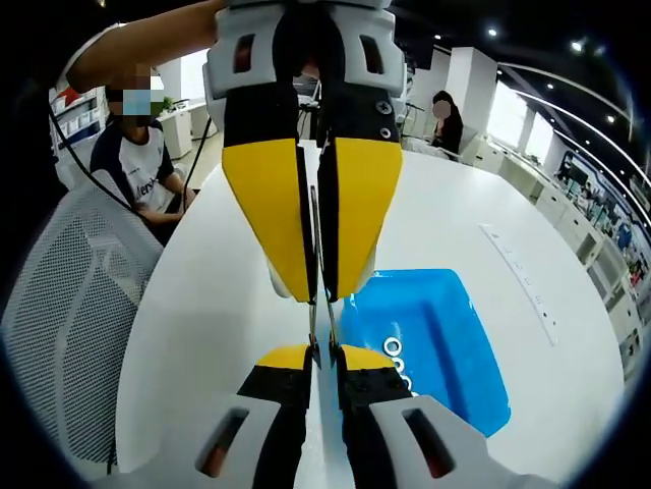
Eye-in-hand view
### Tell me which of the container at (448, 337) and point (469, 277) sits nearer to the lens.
the container at (448, 337)

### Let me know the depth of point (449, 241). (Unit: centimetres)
around 31.8cm

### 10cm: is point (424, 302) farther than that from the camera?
yes

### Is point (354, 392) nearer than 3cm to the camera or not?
no

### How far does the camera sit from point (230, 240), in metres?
around 0.271m

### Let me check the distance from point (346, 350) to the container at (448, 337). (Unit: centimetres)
around 15.1cm

